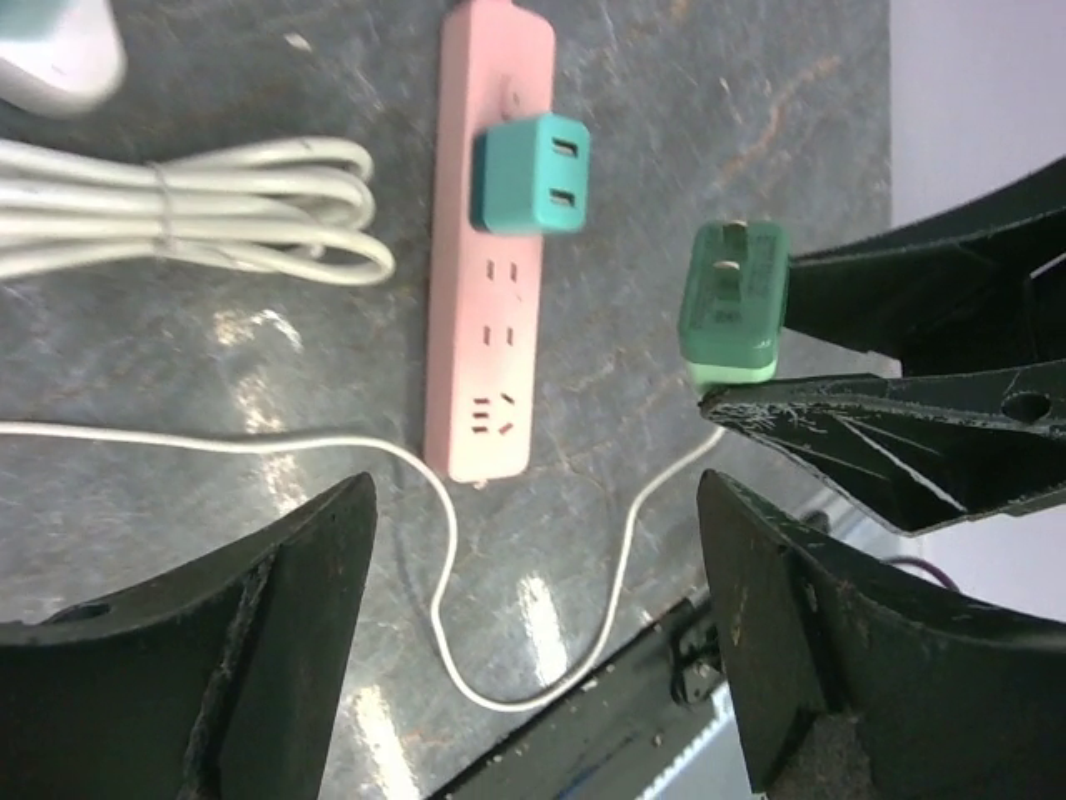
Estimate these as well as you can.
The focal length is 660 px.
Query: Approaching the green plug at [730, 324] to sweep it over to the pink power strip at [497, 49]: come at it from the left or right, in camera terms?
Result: Right
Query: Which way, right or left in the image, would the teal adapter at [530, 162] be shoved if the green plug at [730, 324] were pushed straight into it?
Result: Left
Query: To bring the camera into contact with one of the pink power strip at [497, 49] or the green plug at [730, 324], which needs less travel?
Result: The green plug
